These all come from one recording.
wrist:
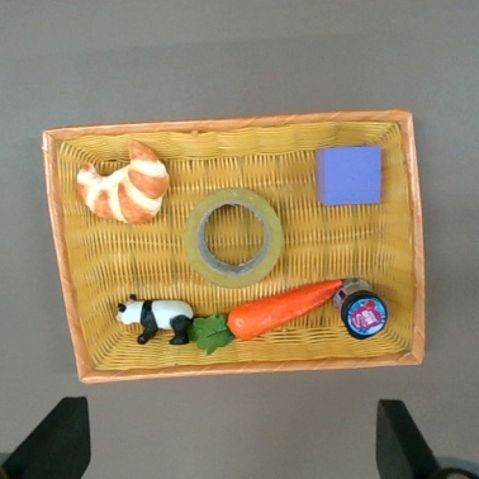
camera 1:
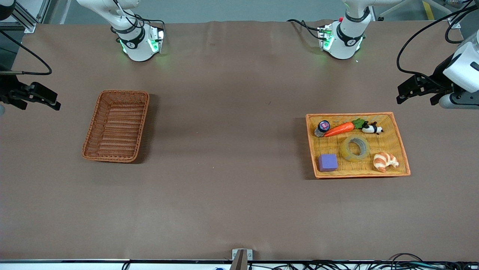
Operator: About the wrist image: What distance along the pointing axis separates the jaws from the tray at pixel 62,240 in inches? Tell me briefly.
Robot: 14.8 inches forward.
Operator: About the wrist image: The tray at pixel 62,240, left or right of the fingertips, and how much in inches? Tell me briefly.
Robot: Should be 8.3 inches left.
